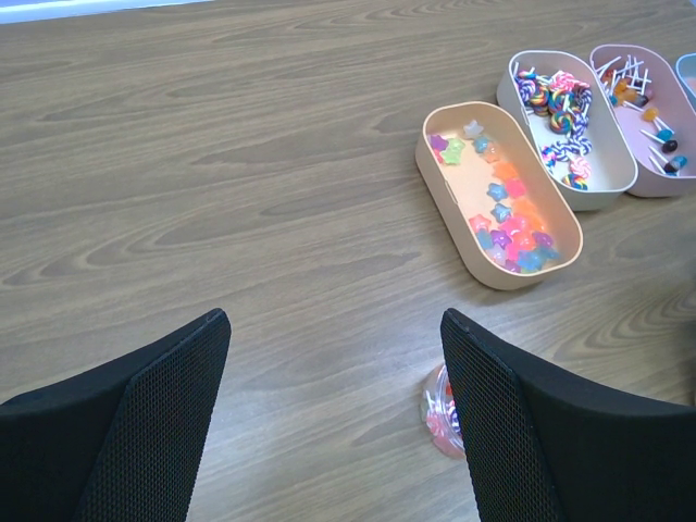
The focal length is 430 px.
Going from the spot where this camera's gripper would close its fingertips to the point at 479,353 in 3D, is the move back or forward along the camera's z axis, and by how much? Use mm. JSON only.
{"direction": "back", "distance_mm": 42}

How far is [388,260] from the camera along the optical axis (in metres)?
0.391

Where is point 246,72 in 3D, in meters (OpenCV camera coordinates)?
(-0.116, -0.214, 0.468)

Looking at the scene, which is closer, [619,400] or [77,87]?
[619,400]

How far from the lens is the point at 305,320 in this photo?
0.359 meters

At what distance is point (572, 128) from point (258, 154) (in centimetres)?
34.3

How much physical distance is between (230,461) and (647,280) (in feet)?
1.360

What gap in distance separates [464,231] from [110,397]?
33.1cm

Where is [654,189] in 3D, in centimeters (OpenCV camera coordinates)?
(31.4, -7.9, 43.7)

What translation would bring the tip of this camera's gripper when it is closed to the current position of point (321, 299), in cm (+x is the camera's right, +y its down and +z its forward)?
(-1.9, 1.0, 21.9)

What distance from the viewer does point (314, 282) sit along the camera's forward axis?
1.228 ft

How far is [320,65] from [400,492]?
0.438 metres

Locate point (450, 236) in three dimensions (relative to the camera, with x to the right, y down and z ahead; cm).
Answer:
(9.6, -2.8, 40.9)

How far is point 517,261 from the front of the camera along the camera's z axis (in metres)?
0.393

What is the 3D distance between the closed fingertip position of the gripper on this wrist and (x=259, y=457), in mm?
213

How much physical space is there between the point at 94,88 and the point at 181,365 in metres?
0.446

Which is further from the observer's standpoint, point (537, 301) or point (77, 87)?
point (77, 87)

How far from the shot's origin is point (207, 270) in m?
0.367

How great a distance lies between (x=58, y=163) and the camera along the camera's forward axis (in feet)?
1.294

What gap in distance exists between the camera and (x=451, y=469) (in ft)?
1.059

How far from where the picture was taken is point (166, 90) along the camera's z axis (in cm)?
44.5

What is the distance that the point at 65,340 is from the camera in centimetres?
33.0

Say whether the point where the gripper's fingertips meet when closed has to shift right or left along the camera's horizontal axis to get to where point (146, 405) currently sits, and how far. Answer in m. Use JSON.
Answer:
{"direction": "left", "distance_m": 0.038}

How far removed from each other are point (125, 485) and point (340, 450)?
25.8 centimetres

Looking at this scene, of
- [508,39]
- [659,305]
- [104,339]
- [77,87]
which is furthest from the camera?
[508,39]

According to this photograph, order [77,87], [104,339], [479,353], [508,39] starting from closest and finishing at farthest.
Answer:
[479,353], [104,339], [77,87], [508,39]

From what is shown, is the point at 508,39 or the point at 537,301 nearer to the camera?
the point at 537,301
